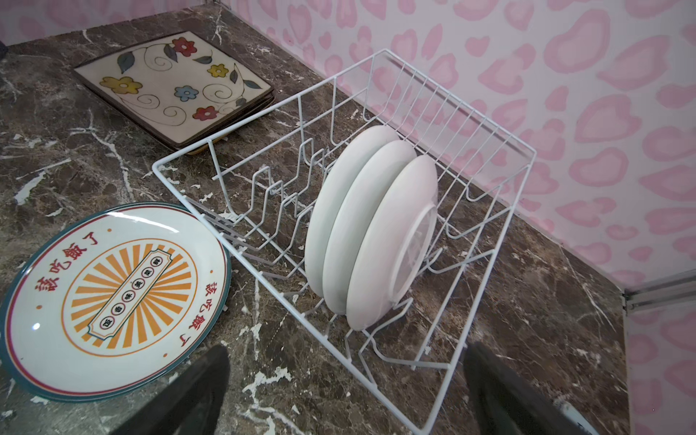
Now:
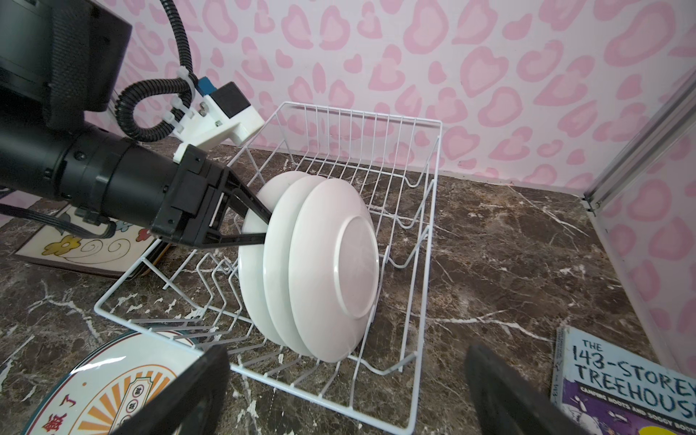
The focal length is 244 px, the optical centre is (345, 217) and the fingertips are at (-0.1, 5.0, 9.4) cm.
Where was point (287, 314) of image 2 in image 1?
[342, 266]
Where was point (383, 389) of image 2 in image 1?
[379, 372]
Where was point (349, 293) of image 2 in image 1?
[400, 276]
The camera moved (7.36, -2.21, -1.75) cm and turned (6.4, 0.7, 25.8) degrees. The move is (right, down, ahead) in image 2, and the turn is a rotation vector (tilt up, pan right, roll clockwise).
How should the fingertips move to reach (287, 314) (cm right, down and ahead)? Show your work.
In image 1: (342, 266)
Lens distortion: small
Corrected for the turn = (342, 266) rotated by (-6.4, -0.7, -25.8) degrees = (367, 291)
Parallax in x = 367 - 287 = 80 px
Pixels from centre = 367 - 345 = 22 px
Depth = (focal length × move right - pixels from centre × move ahead) / parallax = (244 × 7.36 - 22 × (-1.75)) / 80 = (1795.84 - (-38.5)) / 80 = 1834.34 / 80 = 22.9 cm
Right of the camera ≈ -5.5 cm
Down from the camera ≈ 8.6 cm
Offset = (right, down, depth) - fingertips = (-5.5, 8.6, 22.9) - (-0.1, 5.0, 9.4) = (-5.4, 3.6, 13.5) cm
Between the fingers? no
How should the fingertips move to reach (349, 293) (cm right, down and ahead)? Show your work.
In image 1: (400, 276)
Lens distortion: small
Corrected for the turn = (400, 276) rotated by (-6.4, -0.7, -25.8) degrees = (425, 274)
Parallax in x = 425 - 349 = 76 px
Pixels from centre = 425 - 345 = 80 px
Depth = (focal length × move right - pixels from centre × move ahead) / parallax = (244 × 7.36 - 80 × (-1.75)) / 76 = (1795.84 - (-140)) / 76 = 1935.84 / 76 = 25.5 cm
Right of the camera ≈ 0.4 cm
Down from the camera ≈ 7.3 cm
Offset = (right, down, depth) - fingertips = (0.4, 7.3, 25.5) - (-0.1, 5.0, 9.4) = (0.5, 2.3, 16.1) cm
Between the fingers? no
